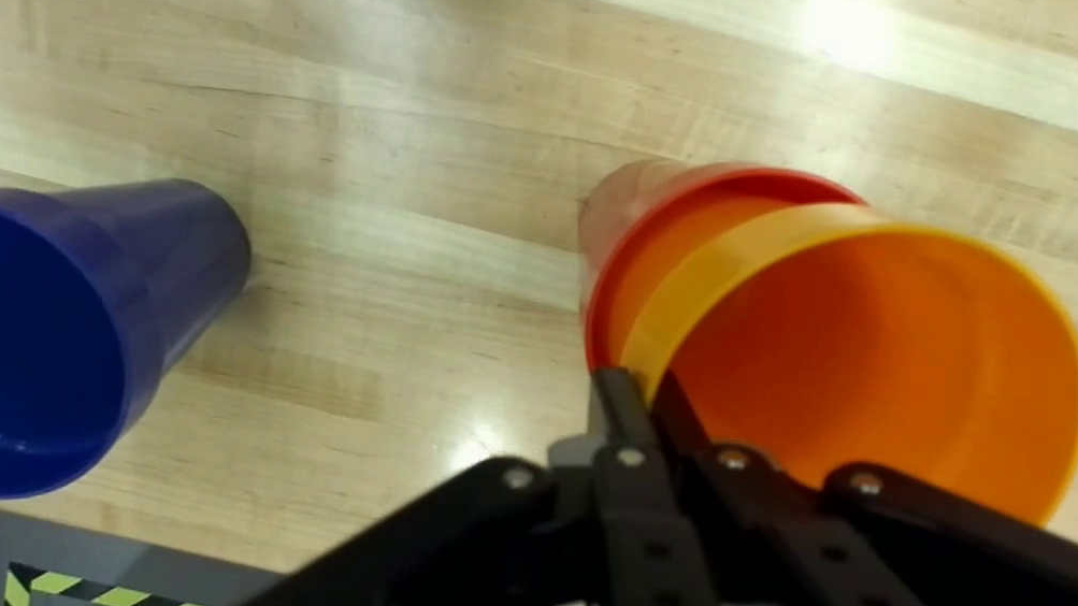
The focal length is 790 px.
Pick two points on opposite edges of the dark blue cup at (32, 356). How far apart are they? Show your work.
Real size ≈ 8.7 cm
Endpoints: (24, 191), (40, 494)
Size in the image = sqrt((40 - 24)^2 + (494 - 191)^2) = 303 px
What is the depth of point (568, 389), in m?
0.380
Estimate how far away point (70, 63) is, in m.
0.337
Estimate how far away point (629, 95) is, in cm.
33.8
